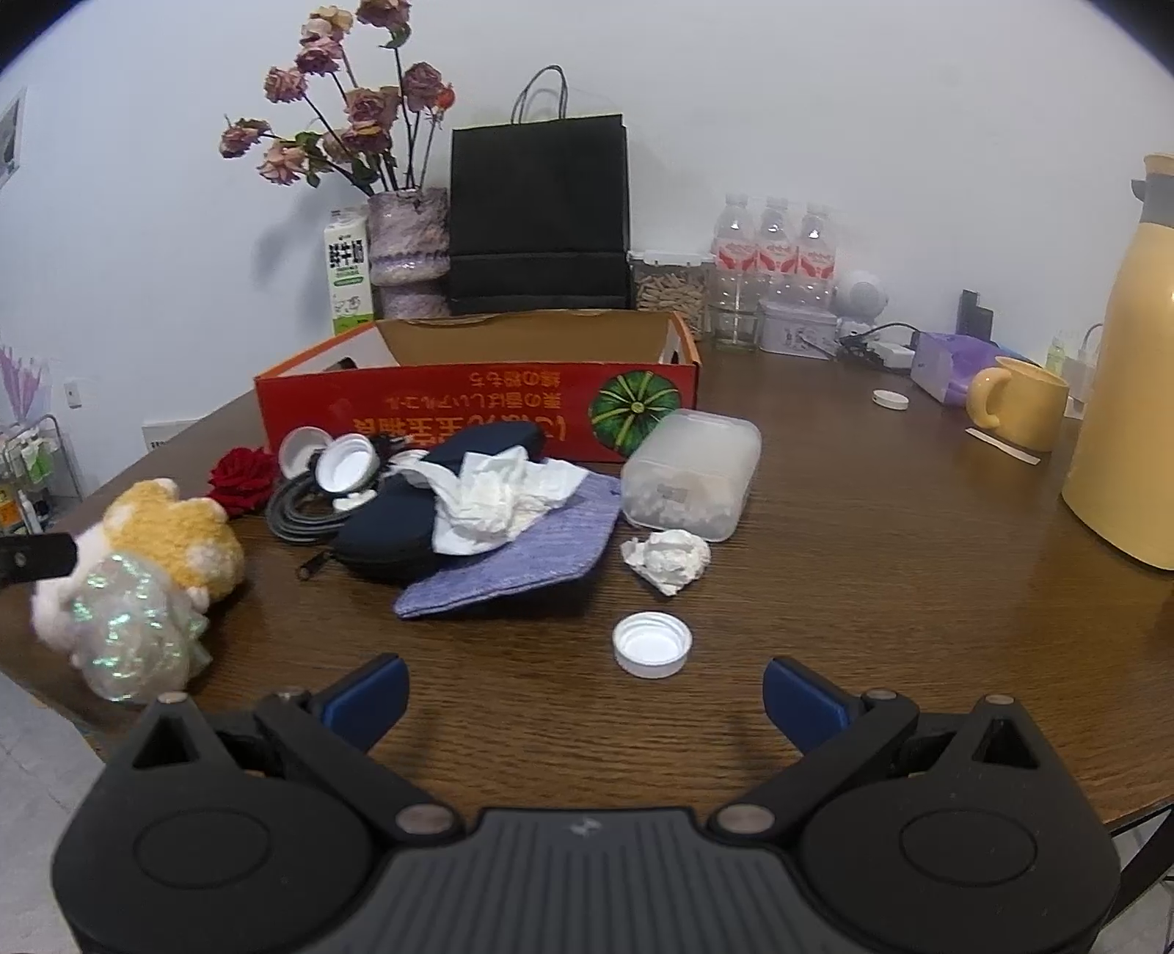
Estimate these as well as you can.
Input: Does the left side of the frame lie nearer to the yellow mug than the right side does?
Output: no
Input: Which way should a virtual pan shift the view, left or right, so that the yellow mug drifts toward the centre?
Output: right
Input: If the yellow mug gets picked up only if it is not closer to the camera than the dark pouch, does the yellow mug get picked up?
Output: yes
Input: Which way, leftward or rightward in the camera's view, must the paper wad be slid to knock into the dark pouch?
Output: leftward
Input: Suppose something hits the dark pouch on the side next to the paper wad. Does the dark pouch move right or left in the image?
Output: left
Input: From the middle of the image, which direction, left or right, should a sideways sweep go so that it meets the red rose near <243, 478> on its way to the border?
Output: left
